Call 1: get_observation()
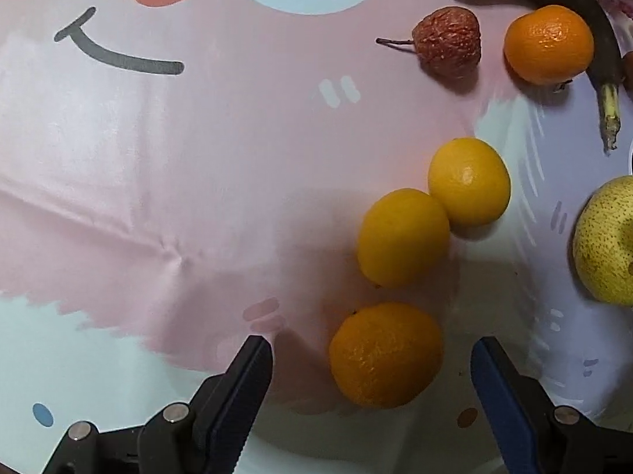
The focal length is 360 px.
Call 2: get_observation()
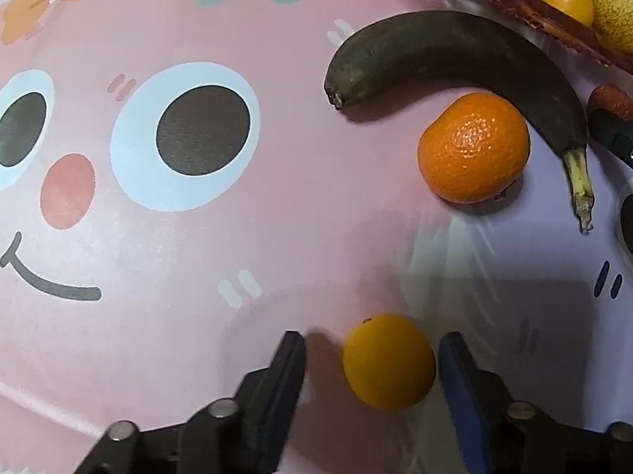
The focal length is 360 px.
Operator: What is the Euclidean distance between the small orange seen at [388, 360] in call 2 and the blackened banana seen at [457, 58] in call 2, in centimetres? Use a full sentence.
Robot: From the small orange seen at [388, 360] in call 2 to the blackened banana seen at [457, 58] in call 2 it is 12 centimeters.
